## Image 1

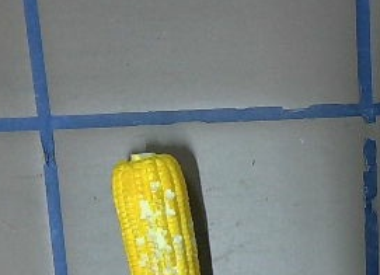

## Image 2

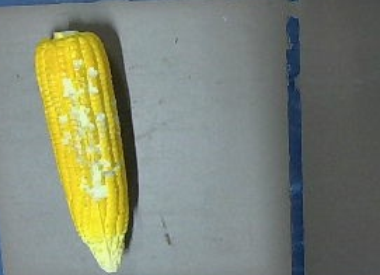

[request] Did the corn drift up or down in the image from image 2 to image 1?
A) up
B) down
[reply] B
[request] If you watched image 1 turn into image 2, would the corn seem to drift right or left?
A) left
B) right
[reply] A
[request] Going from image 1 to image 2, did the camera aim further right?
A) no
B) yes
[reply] B
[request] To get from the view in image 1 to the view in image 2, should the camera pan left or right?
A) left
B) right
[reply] B
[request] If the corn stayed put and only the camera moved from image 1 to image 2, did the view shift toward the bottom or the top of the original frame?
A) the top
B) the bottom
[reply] B
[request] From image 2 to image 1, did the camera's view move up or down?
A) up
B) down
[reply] A
